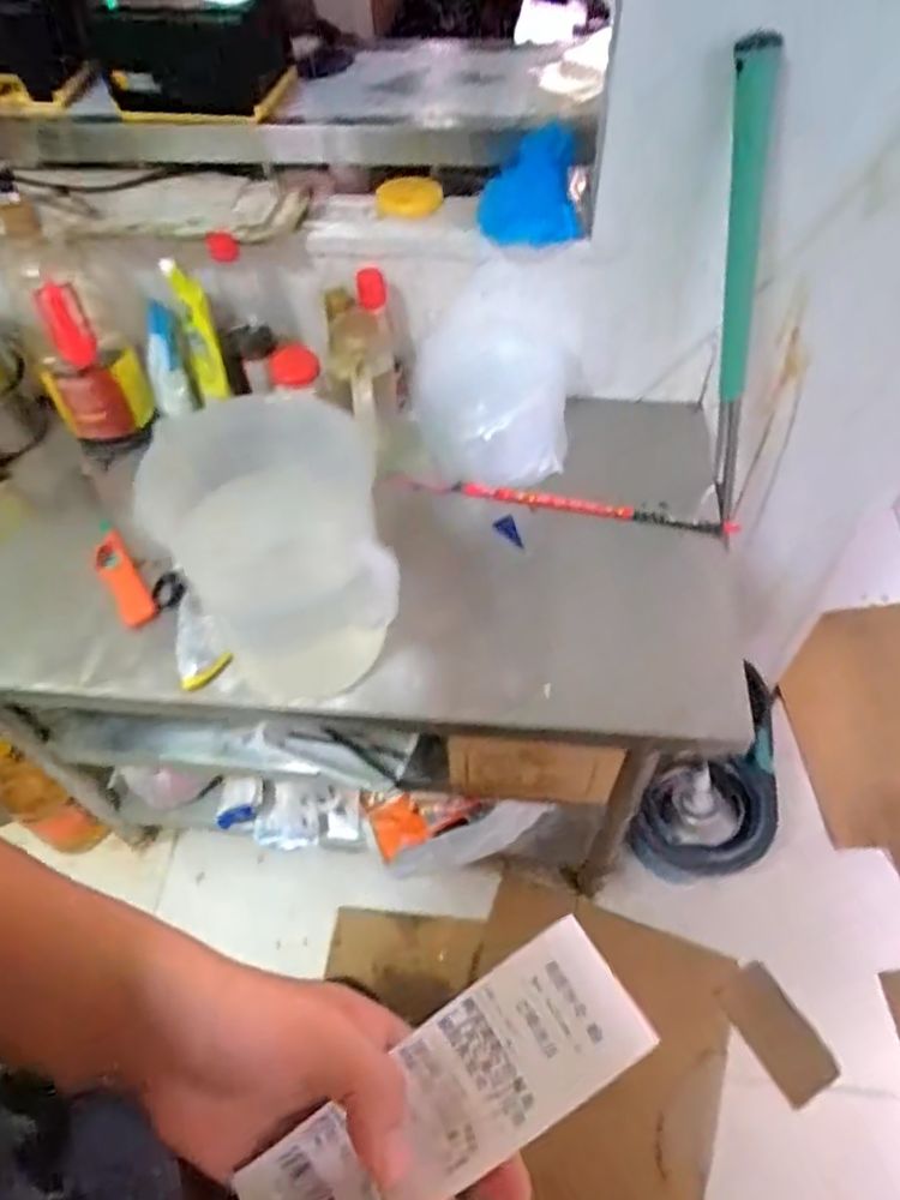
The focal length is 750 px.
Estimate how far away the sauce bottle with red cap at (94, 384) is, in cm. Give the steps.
Endpoints: (44, 282), (132, 449)
True span ≈ 23.3 cm
Span in the image = √((132 - 44)² + (449 - 282)²) = 189 px
Distance from the camera = focal length × true span / span in the image = 750 × 23.3 / 189 = 92.5 cm
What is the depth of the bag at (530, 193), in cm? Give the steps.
Endpoints: (538, 128), (538, 248)
True span ≈ 14.2 cm
Span in the image = 248 - 128 = 120 px
Distance from the camera = focal length × true span / span in the image = 750 × 14.2 / 120 = 88.8 cm
